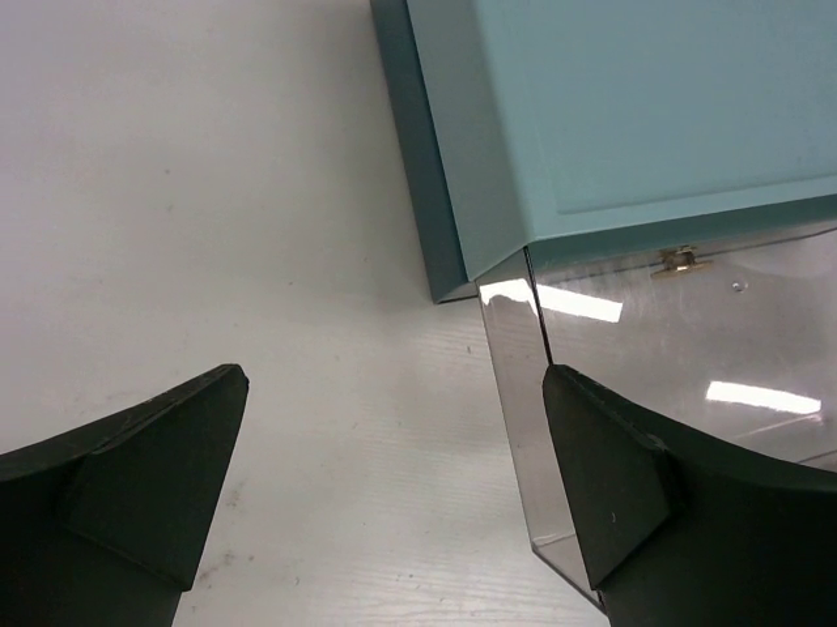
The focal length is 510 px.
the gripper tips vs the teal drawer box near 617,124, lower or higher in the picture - lower
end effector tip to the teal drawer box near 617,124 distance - 145 millimetres
